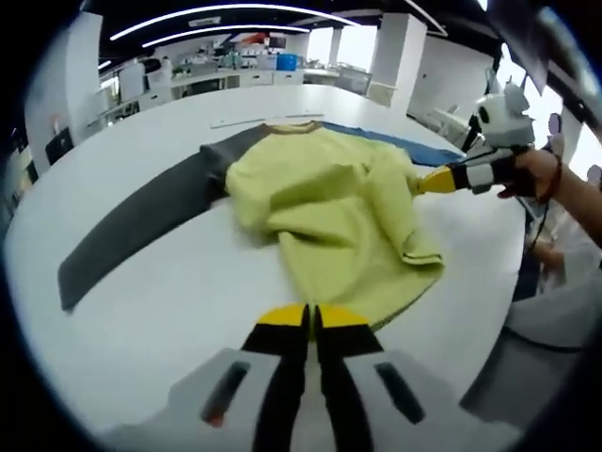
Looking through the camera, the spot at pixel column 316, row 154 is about 29.8 cm away.
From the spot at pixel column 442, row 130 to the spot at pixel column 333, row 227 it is 256.3 cm.
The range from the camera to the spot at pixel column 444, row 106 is 328.7 cm.
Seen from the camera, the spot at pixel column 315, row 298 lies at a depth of 13.5 cm.
